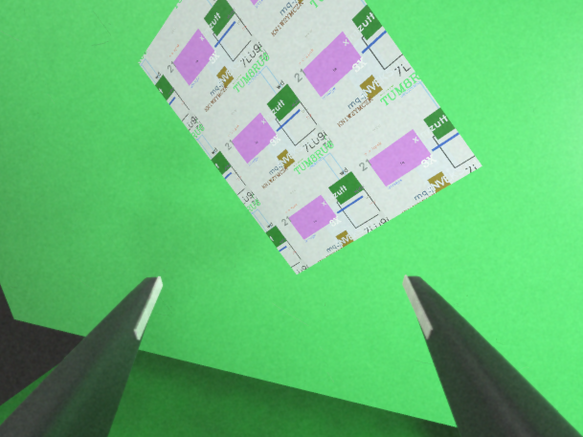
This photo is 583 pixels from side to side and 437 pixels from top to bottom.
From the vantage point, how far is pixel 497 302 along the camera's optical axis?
12.43 inches

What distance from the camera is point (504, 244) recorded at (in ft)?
0.980

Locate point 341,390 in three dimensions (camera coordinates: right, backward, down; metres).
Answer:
(0.060, -0.411, 0.214)

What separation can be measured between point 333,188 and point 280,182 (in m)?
0.058

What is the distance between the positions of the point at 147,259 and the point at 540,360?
1.517ft

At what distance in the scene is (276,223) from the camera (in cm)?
37.0

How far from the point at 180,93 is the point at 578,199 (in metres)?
0.377

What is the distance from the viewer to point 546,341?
0.312 metres

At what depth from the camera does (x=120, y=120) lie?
15.77 inches

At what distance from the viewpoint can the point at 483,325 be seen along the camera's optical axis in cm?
32.6

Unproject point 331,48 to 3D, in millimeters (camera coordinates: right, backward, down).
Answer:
(34, -297, -149)

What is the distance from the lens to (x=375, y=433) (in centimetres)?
53.9

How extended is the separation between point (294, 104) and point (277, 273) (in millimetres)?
188

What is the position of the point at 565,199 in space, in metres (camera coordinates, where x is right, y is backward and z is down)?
(0.215, -0.274, -0.015)

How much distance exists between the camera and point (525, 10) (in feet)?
0.815

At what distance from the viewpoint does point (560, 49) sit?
0.248m

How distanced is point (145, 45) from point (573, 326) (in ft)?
1.627
